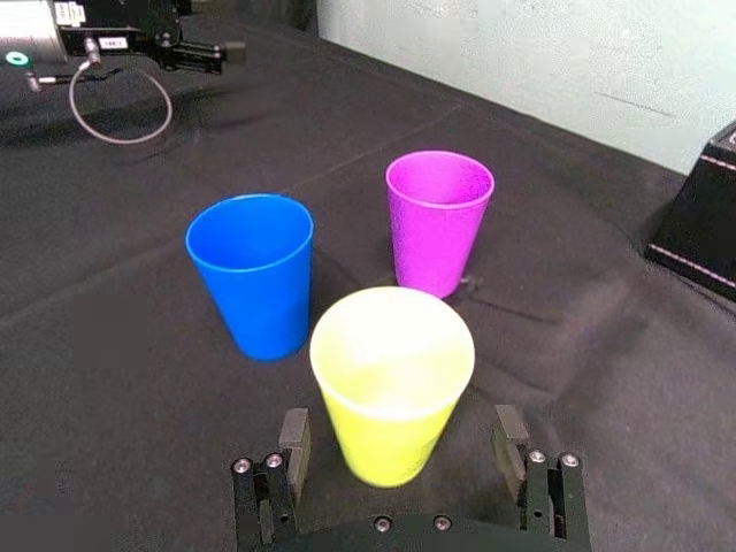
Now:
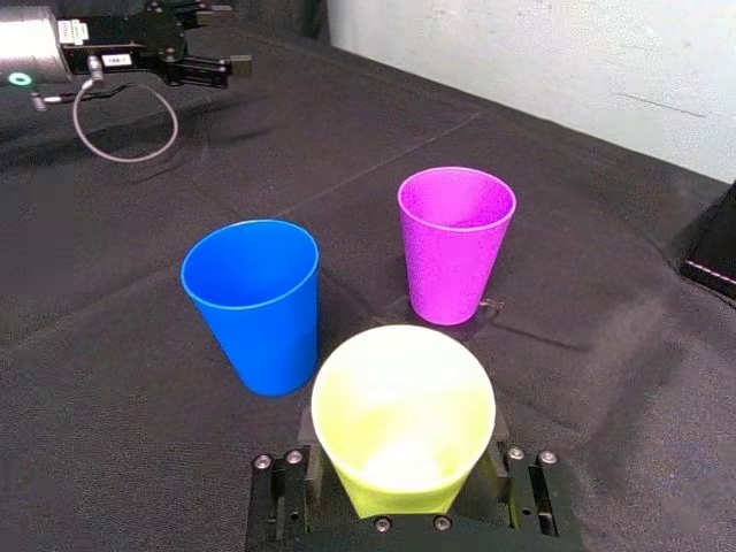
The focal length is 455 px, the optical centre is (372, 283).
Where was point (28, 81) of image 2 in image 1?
[24, 60]
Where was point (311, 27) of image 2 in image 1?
[300, 19]
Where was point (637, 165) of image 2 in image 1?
[609, 158]
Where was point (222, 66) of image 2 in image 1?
[217, 52]
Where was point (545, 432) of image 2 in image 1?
[517, 394]
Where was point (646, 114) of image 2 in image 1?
[621, 112]
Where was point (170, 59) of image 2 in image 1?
[166, 43]
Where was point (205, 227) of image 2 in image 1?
[199, 207]
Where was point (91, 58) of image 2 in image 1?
[88, 40]
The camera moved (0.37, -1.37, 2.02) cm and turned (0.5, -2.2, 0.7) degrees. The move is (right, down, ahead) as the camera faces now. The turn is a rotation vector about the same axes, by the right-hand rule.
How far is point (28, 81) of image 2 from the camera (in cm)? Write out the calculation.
Match in image 1: (24, 60)
Lens distortion: small
Without the rotation = (24, 60) rotated by (-0.5, 2.2, -0.7) degrees = (50, 75)
Disparity in x = 50 − 28 = 22 px
Pixels from centre = 50 − 372 = -322 px
Depth = (focal length × move right − pixels from centre × move ahead) / disparity = (455 × 0.37 − (-322) × 2.02) / 22 = (168.35 − (-650.44)) / 22 = 818.79 / 22 = 37.2 cm
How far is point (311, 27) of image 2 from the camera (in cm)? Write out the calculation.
Match in image 1: (300, 19)
Lens distortion: small
Without the rotation = (300, 19) rotated by (-0.5, 2.2, -0.7) degrees = (315, 26)
Disparity in x = 315 − 311 = 4 px, too small to triangulate
Depth by eye ≈ 98.0 cm
